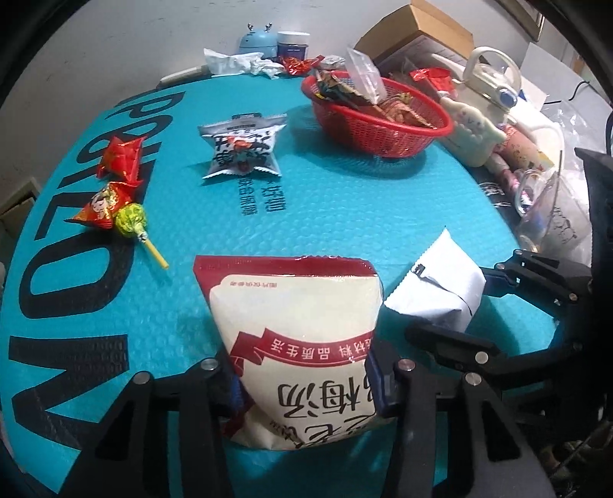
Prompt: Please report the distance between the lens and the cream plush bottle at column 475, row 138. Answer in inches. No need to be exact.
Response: 9in

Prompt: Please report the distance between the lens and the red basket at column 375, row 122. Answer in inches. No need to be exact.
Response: 7in

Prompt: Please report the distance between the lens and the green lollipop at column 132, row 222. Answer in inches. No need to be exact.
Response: 5in

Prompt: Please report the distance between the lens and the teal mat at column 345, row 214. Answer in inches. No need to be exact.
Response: 7in

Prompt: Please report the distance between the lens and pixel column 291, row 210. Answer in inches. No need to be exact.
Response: 7in

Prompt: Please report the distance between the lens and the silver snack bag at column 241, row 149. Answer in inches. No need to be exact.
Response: 7in

